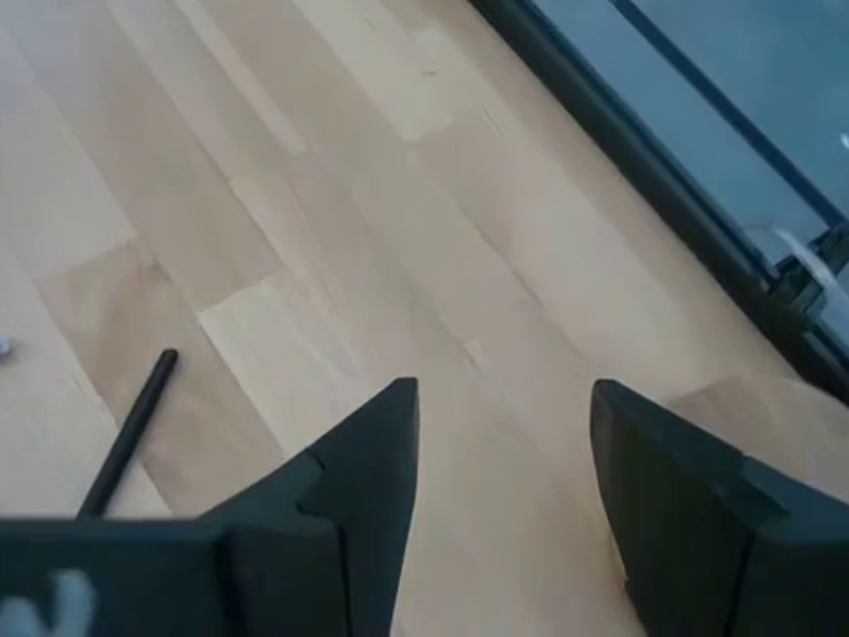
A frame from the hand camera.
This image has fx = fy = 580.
> how much to move the arm left or right and up or down so it lines up with the dark brush handle @ (x=128, y=434)
[cm] Round it. Return JSON. Use signs: + is right and down.
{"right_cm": -14, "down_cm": 7}
